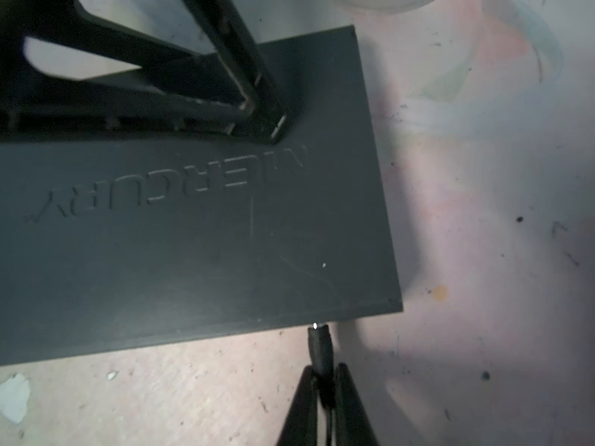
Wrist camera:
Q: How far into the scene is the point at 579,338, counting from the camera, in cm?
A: 8.4 cm.
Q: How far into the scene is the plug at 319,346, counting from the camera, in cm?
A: 8.9 cm.
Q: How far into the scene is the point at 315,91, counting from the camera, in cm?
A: 10.4 cm.
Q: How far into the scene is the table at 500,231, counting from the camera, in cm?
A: 9.7 cm.
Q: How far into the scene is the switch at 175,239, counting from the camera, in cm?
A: 9.9 cm.
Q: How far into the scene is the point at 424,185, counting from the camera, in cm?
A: 10.7 cm.
